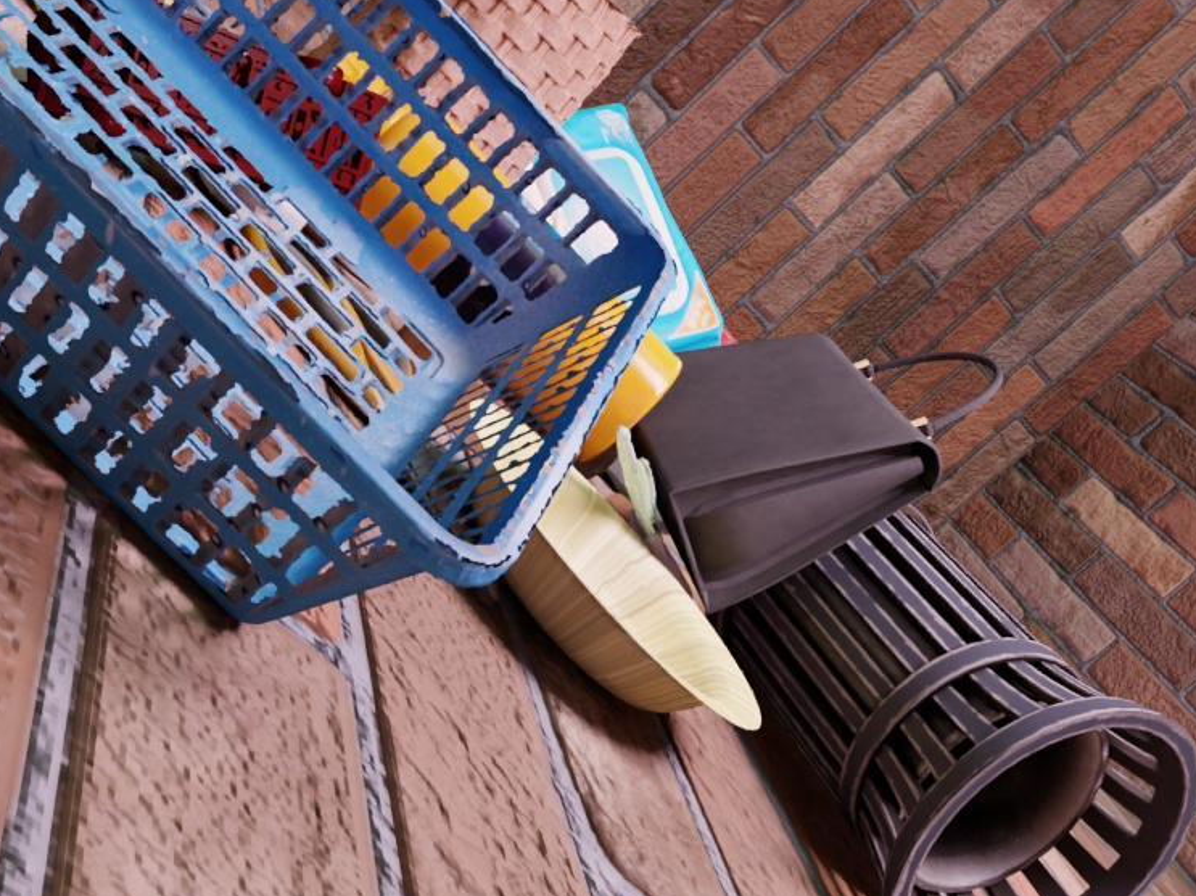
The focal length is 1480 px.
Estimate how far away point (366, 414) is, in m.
0.625
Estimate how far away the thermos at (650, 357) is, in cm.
76.1
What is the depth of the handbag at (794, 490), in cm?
80.0
